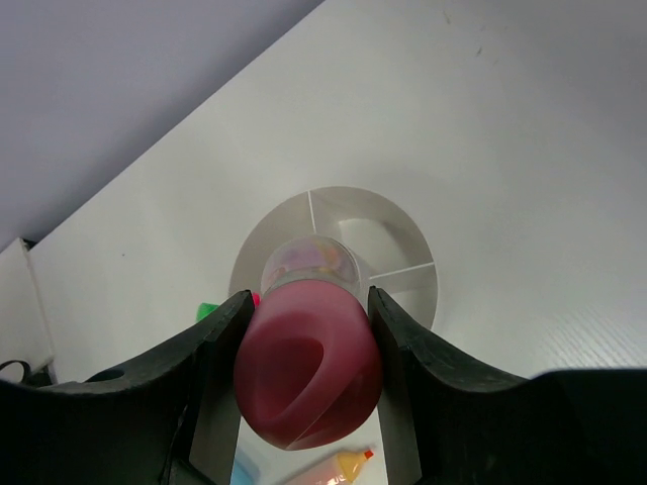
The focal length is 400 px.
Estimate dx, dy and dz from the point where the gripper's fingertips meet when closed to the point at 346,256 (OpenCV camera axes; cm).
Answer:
(1.4, -1.4, 2.6)

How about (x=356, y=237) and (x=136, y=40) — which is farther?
(x=136, y=40)

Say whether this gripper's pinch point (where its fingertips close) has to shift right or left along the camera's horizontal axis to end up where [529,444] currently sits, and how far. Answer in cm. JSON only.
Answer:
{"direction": "right", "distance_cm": 2.5}

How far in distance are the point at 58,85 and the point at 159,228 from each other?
17.2 cm

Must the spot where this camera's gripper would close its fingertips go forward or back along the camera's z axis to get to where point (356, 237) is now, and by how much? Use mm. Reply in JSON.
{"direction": "forward", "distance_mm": 203}

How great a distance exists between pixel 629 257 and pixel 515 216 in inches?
3.25

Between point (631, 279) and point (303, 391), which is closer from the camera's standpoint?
point (303, 391)

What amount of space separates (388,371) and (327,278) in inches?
1.83

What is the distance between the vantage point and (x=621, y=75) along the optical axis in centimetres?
32.3

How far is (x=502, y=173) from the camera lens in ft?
1.098

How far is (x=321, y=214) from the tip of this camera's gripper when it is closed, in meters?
0.152

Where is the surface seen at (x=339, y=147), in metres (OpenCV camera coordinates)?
(0.013, -0.097, 0.395)

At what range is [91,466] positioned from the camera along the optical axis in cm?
5.1

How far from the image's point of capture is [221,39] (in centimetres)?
44.4

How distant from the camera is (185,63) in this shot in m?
0.444

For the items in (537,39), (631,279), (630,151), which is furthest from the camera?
(537,39)

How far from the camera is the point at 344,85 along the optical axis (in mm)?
413

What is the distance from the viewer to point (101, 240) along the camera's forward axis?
1.562 feet

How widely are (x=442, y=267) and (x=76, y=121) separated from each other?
1.358 feet

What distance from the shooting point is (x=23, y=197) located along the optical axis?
1.560ft

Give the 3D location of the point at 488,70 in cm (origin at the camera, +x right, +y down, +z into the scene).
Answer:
(15.0, -16.1, 36.3)

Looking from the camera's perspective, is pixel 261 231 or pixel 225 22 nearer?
pixel 261 231

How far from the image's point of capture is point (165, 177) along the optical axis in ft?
1.528

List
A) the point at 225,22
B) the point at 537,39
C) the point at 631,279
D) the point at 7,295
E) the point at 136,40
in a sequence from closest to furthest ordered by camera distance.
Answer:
the point at 631,279 < the point at 537,39 < the point at 136,40 < the point at 225,22 < the point at 7,295

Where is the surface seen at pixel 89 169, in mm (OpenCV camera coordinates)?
(-292, -94, 490)

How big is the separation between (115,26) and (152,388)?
1.411 ft

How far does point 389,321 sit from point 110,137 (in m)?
0.478
